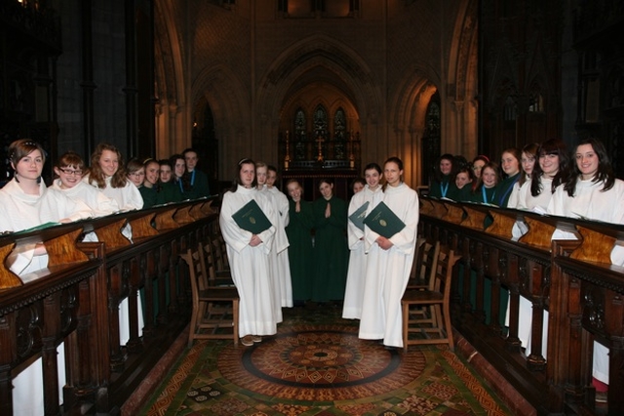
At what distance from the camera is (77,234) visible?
10.1ft

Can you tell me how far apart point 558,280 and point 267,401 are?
2146 mm

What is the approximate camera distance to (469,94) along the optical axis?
1531 cm

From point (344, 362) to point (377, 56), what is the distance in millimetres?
17026

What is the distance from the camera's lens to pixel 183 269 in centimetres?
614

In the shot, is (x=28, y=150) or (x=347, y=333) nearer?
(x=28, y=150)

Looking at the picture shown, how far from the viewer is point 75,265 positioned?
2.93 m

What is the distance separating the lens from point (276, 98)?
2048 centimetres

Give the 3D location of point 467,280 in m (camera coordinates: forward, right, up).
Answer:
(5.37, 1.57, -0.74)

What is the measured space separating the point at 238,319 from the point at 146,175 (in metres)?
2.37

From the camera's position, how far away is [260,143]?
20.4 meters

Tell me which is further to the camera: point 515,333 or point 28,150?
point 515,333

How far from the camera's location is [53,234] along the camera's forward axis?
108 inches

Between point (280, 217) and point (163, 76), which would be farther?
point (163, 76)

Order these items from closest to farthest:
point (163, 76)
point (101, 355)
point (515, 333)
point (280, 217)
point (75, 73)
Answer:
point (101, 355) → point (515, 333) → point (280, 217) → point (75, 73) → point (163, 76)

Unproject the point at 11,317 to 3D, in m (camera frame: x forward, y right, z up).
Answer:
(2.31, -1.31, -0.48)

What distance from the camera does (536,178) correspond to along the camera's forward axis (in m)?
4.32

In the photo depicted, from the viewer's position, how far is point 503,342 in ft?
13.7

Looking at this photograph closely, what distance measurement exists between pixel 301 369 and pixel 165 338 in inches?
49.3

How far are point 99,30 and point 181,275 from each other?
5.72m

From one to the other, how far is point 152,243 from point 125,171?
1.15 meters

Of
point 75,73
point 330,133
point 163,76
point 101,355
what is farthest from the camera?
point 330,133

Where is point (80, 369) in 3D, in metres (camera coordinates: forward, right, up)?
(3.11, -1.36, -0.95)
